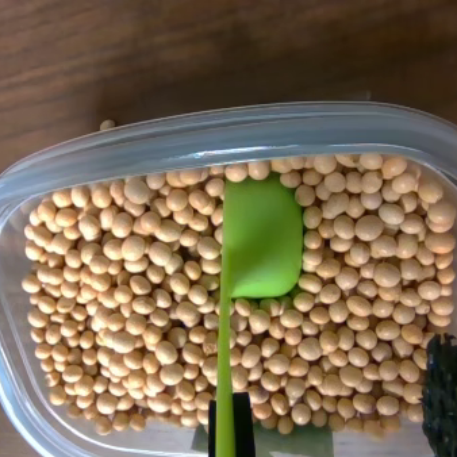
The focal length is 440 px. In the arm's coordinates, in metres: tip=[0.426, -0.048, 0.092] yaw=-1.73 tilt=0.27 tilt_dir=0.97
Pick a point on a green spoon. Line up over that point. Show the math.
Green spoon: pixel (261, 265)
Where the gripper would land: (228, 302)
Error right in the picture ≈ 0.011 m
Error up in the picture ≈ 0.015 m
Picture right, in the arm's axes = (cos(yaw), sin(yaw)) = (cos(-1.73), sin(-1.73)) = (-0.159, -0.987)
Picture up, in the arm's axes = (-sin(yaw), cos(yaw)) = (0.987, -0.159)
Move = error right × picture right + error up × picture up = 0.011 × (-0.159, -0.987) + 0.015 × (0.987, -0.159) = (0.013, -0.013) m
Goal = tip + move = (0.426, -0.048) + (0.013, -0.013) = (0.439, -0.061) m
Length of the move = √(0.013² + (-0.013)²) = 0.018 m
Lined up to begin with (within 0.02 m)? 0.018 < 0.02, so yes
